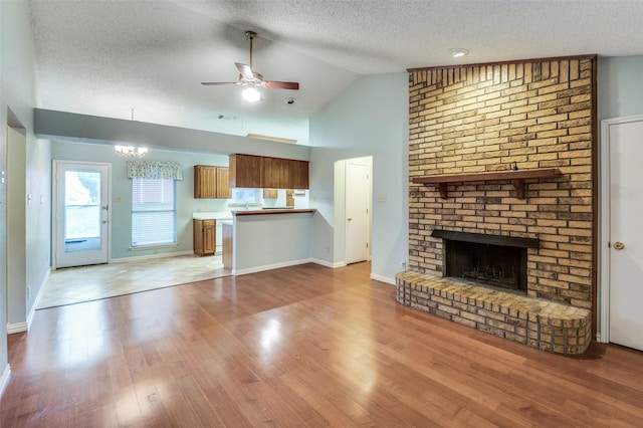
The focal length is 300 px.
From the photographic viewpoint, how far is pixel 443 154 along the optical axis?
12.9ft

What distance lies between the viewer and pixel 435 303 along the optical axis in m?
3.46

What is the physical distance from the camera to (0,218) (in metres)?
2.10

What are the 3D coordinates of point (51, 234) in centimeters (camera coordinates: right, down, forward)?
(-506, 39, 569)

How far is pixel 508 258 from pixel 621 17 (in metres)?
2.31

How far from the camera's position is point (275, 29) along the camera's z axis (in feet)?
11.2

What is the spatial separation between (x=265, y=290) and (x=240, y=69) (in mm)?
2891

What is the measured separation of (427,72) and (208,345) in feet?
13.7

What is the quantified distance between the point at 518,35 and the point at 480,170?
54.9 inches

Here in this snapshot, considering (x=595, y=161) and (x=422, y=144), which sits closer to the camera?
(x=595, y=161)

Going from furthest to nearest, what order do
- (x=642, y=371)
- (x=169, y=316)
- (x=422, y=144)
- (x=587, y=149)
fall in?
(x=422, y=144)
(x=169, y=316)
(x=587, y=149)
(x=642, y=371)

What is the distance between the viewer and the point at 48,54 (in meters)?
3.59

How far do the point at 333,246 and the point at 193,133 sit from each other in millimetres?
3112

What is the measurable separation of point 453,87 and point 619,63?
150 cm

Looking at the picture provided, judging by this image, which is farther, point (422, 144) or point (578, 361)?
point (422, 144)

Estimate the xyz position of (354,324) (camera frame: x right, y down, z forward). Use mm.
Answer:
(346, 1167, 3219)

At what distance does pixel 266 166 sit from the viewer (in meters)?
5.67

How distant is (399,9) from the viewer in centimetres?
254

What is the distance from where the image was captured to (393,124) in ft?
15.3

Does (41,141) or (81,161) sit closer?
(41,141)

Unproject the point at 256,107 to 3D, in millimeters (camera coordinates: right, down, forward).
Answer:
(-1190, -1965, 5574)

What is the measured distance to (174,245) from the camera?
23.4 ft

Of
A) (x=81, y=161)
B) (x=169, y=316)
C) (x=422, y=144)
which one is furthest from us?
(x=81, y=161)
